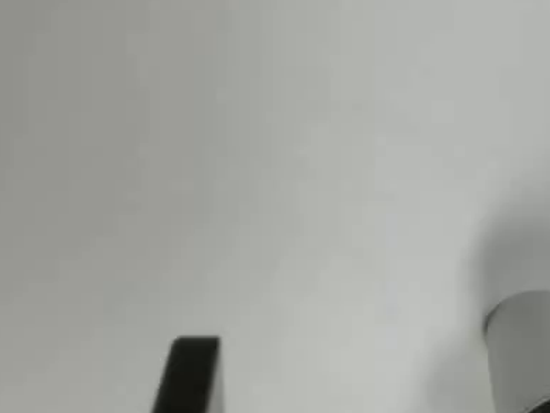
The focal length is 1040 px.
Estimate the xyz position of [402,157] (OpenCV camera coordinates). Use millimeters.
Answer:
(80, -30, 646)

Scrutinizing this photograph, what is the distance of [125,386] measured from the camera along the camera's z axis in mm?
730

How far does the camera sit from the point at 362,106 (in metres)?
0.63

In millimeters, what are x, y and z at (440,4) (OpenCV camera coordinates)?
(96, -117, 604)

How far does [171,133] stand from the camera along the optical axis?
0.65 meters

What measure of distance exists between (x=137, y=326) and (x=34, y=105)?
6.53 inches

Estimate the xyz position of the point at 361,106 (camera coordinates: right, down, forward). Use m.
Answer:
(0.053, -0.060, 0.634)

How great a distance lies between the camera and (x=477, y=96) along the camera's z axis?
628 millimetres

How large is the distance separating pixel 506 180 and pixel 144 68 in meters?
0.23

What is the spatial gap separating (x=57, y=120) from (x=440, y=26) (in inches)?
9.42

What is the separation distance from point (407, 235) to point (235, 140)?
0.13 metres

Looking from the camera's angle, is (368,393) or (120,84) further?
(368,393)

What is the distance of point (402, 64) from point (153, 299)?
0.751 feet

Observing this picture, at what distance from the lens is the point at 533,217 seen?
0.66 m

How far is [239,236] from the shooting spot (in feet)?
2.21

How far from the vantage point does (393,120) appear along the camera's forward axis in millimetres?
636

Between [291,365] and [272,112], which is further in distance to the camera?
[291,365]

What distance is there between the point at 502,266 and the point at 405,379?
0.11 meters

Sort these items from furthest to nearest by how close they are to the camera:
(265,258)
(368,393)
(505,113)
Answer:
(368,393) → (265,258) → (505,113)

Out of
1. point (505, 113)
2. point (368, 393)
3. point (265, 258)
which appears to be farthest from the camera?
point (368, 393)

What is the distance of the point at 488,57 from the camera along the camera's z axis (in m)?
0.62

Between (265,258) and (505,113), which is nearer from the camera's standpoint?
(505,113)

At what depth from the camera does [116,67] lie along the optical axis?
0.63m
